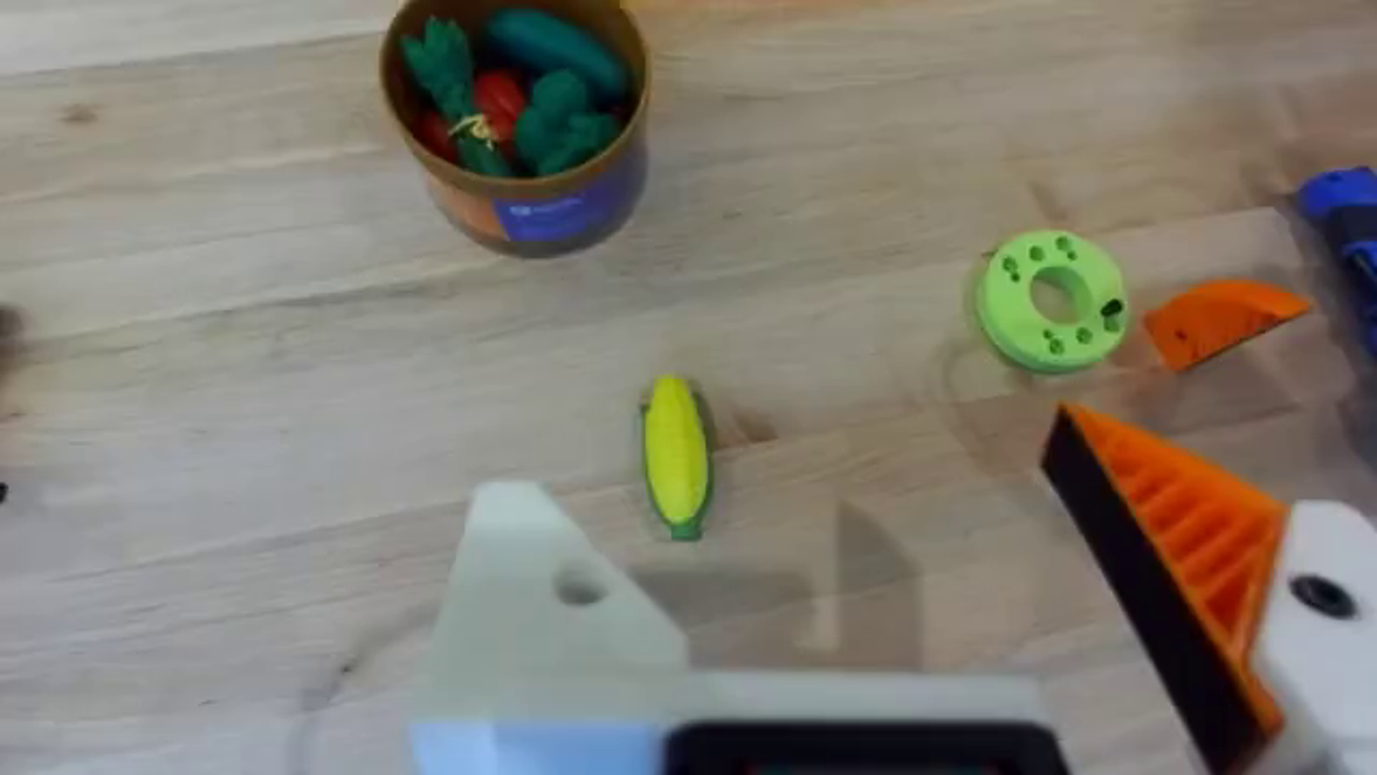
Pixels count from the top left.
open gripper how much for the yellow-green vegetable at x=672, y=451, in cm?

Probably around 3.8 centimeters.

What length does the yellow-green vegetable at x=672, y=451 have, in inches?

I'd put the yellow-green vegetable at x=672, y=451 at 3.5 inches.

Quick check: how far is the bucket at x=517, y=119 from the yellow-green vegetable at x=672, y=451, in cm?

Estimated: 20.1 centimeters.

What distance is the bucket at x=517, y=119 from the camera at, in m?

Approximately 0.431 meters.

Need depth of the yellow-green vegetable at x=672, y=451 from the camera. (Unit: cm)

I'd estimate 42.0 centimeters.

